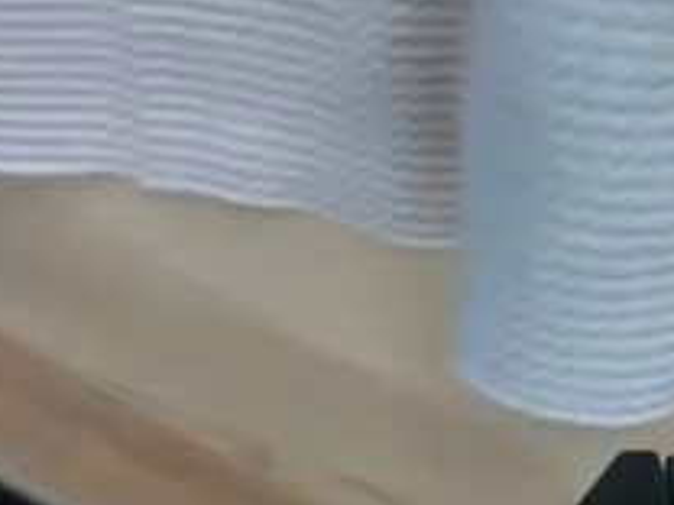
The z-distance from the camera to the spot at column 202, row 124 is twenty centimetres.
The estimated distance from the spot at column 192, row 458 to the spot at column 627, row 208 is fifteen centimetres.
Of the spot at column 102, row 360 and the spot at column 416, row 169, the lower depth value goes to the spot at column 416, row 169.
